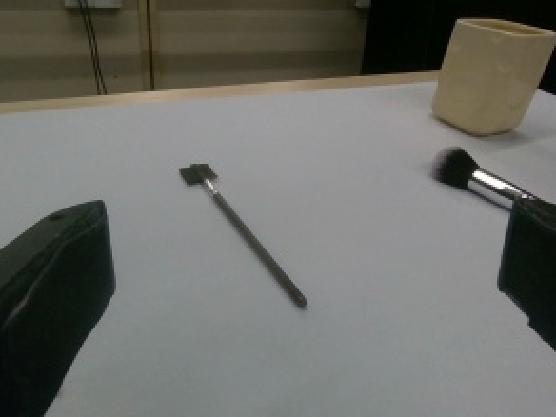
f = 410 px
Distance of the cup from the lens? Its depth is about 40.3 cm.
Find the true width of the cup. I'd put it at 9.8 cm.
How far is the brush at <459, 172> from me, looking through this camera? Roughly 34.6 cm from the viewpoint.
